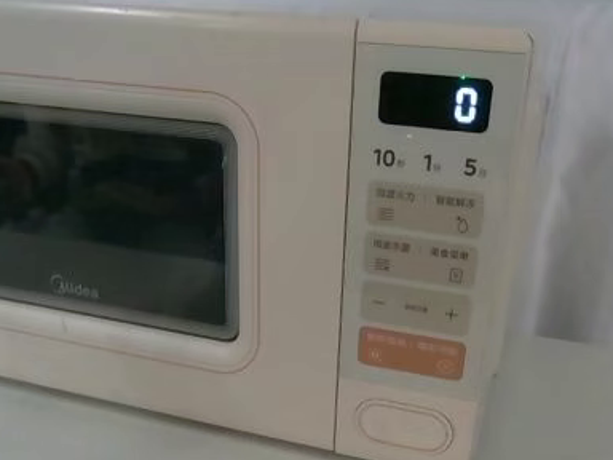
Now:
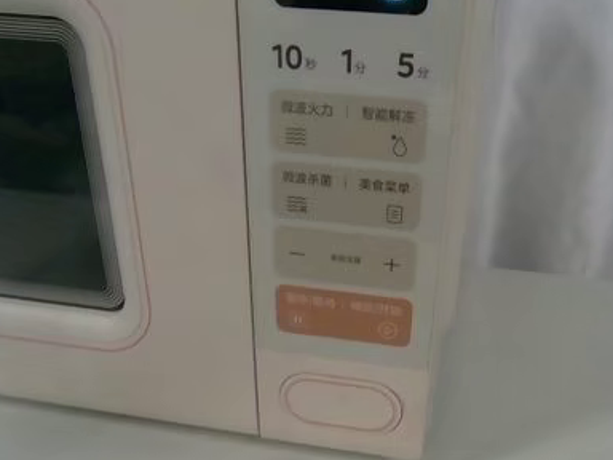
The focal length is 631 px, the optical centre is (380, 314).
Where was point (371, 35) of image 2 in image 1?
[447, 145]
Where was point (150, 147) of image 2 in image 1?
[276, 217]
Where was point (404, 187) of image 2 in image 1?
[464, 255]
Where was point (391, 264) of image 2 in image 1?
[451, 314]
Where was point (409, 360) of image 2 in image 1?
[461, 392]
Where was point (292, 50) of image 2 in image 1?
[388, 153]
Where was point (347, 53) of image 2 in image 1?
[428, 157]
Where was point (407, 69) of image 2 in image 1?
[471, 170]
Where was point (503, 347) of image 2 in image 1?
[541, 400]
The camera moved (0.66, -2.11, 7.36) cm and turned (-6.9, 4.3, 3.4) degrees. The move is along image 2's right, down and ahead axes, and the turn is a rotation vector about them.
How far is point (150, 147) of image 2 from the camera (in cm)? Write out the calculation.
Match in image 1: (276, 217)
Lens distortion: small
Corrected for the turn = (276, 217) rotated by (6.9, -4.3, -3.4) degrees = (215, 143)
Disparity in x = 215 - 150 = 65 px
Pixels from centre = 215 - 380 = -165 px
Depth = (focal length × move right - pixels from centre × move ahead) / disparity = (631 × 0.66 - (-165) × 7.36) / 65 = (416.46 - (-1214.4)) / 65 = 1630.86 / 65 = 25.1 cm
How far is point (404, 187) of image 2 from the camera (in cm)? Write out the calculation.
Match in image 1: (464, 255)
Lens distortion: small
Corrected for the turn = (464, 255) rotated by (6.9, -4.3, -3.4) degrees = (411, 174)
Disparity in y = 174 - 187 = -13 px
Pixels from centre = 174 - 314 = -140 px
Depth = (focal length × move down - pixels from centre × move ahead) / disparity = (631 × (-2.11) - (-140) × 7.36) / (-13) = (-1331.41 - (-1030.4)) / (-13) = -301.01 / (-13) = 23.2 cm
